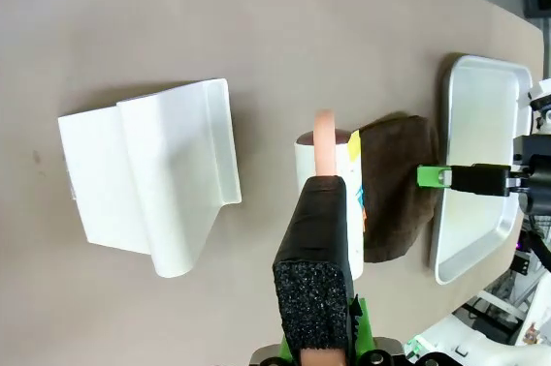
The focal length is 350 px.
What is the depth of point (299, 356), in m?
0.104
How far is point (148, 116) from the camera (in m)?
0.162
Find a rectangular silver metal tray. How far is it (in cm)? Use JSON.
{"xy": [487, 111], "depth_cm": 51.0}
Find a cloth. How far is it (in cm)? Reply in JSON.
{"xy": [399, 142], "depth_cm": 38.7}
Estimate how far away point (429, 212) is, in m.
0.463
